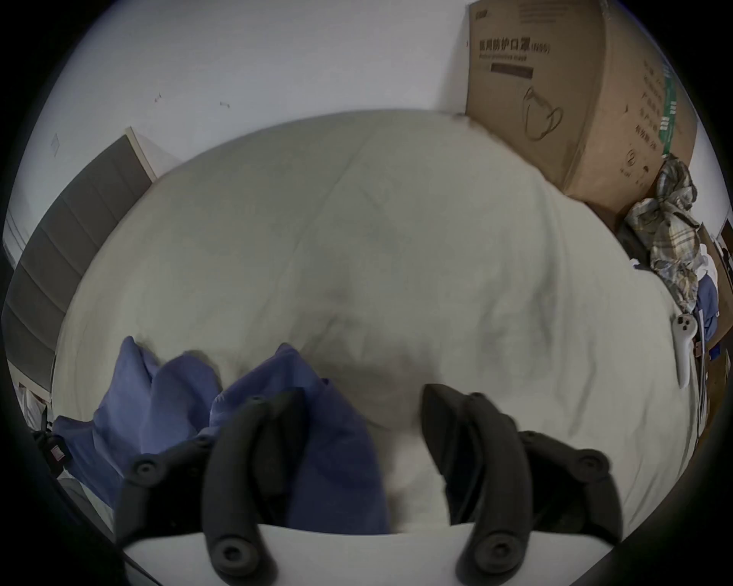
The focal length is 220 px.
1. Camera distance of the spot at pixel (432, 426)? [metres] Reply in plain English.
By my estimate, the spot at pixel (432, 426) is 0.09 m from the camera.
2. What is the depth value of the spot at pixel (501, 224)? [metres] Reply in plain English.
The spot at pixel (501, 224) lies at roughly 0.20 m from the camera.
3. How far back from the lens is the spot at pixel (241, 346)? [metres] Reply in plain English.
By my estimate, the spot at pixel (241, 346) is 0.15 m from the camera.
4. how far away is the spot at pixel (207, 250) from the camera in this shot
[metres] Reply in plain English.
The distance between the lens and the spot at pixel (207, 250) is 0.22 m.
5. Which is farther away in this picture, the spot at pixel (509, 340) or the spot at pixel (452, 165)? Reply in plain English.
Of the spot at pixel (509, 340) and the spot at pixel (452, 165), the one sitting further away is the spot at pixel (452, 165).
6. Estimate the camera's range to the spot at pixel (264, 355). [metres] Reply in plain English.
The spot at pixel (264, 355) sits 0.14 m from the camera.
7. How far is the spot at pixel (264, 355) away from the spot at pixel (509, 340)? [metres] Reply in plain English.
The estimated distance from the spot at pixel (509, 340) to the spot at pixel (264, 355) is 0.18 m.
